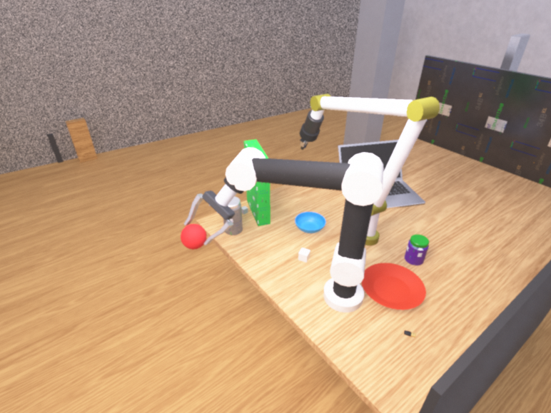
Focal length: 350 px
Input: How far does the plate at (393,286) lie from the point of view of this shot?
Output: About 3.7 ft from the camera.
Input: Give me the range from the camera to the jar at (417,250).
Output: About 3.9 ft from the camera.
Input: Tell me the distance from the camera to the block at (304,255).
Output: Roughly 4.0 ft.
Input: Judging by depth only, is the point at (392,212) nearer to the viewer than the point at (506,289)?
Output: No
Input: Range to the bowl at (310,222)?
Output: I'd estimate 4.7 ft.
